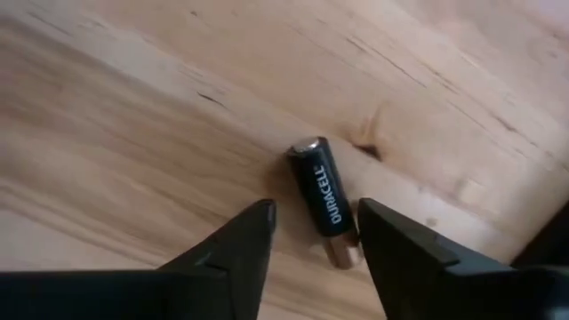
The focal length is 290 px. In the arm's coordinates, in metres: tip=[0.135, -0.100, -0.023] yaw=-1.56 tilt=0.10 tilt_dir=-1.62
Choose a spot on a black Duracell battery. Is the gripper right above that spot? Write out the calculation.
Black Duracell battery: at (323, 200)
Spot straight below the gripper: (316, 210)
Gap right in the image ≈ -0.001 m
Gap up in the image ≈ 0.010 m
Image right, in the arm's axes = (cos(yaw), sin(yaw)) = (cos(-1.56), sin(-1.56)) = (0.011, -1.000)
Image up, in the arm's axes = (-sin(yaw), cos(yaw)) = (1.000, 0.011)
Move = gap right × image right + gap up × image up = -0.001 × (0.011, -1.000) + 0.010 × (1.000, 0.011) = (0.010, 0.001) m
New position = tip + move = (0.135, -0.100) + (0.010, 0.001) = (0.145, -0.099) m
Length of the move = √(0.010² + 0.001²) = 0.010 m
Lined up (within 0.02 m)? 0.010 < 0.02, so yes
